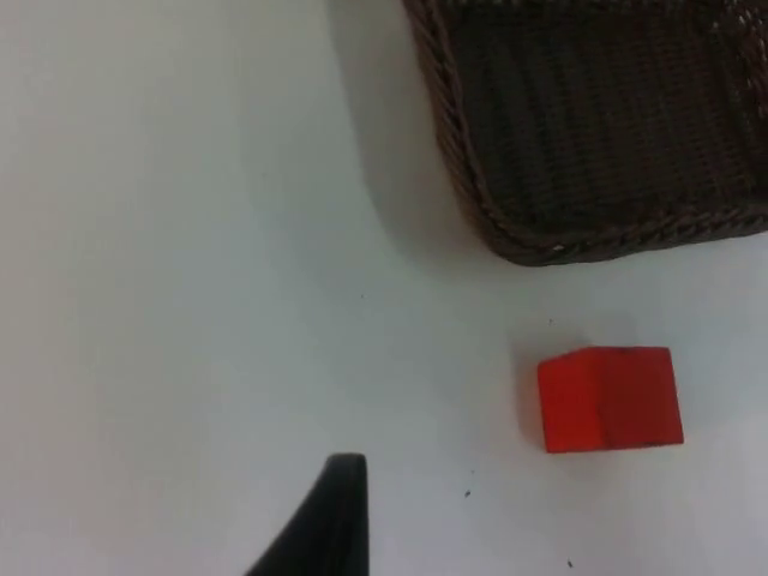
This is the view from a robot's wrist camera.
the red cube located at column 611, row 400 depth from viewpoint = 35.1 centimetres
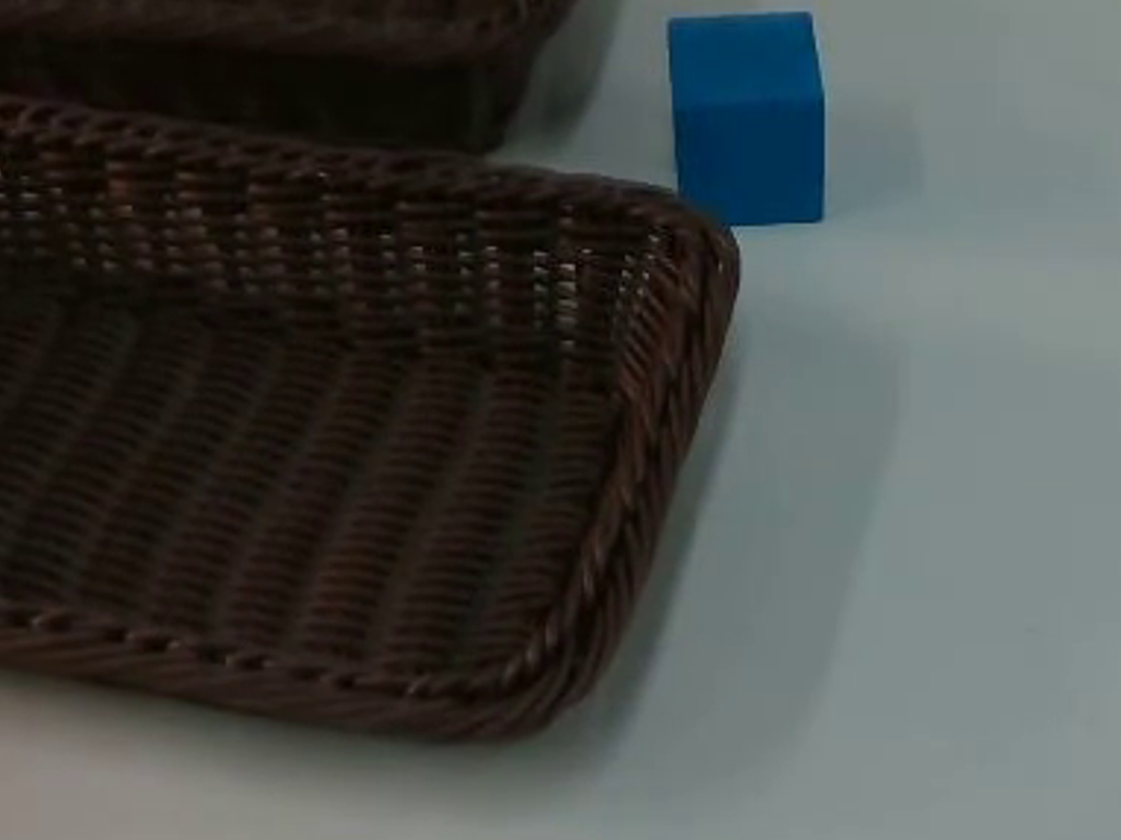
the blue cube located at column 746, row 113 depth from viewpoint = 57.1 centimetres
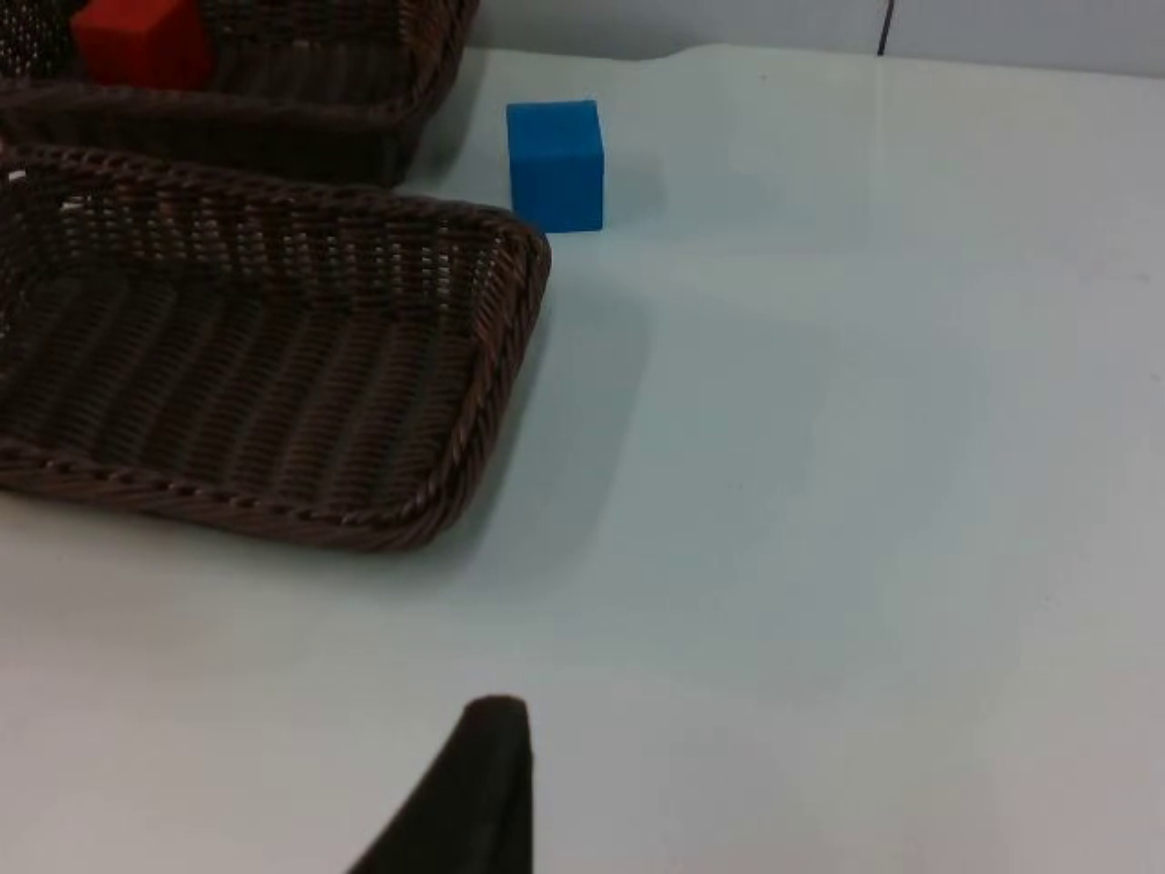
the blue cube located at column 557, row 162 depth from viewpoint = 57.1 centimetres
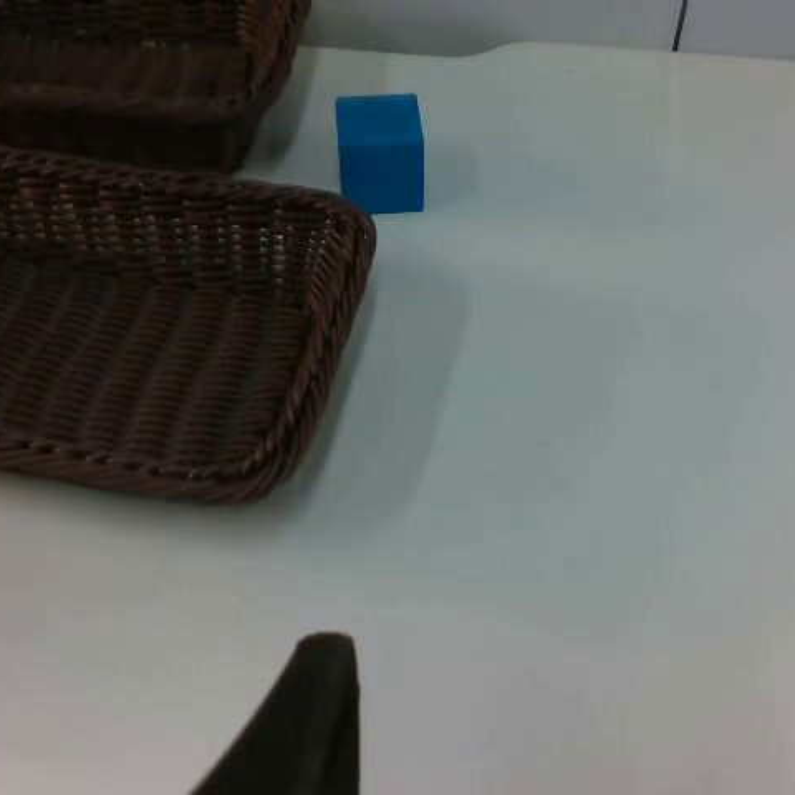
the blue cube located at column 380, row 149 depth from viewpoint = 57.1 centimetres
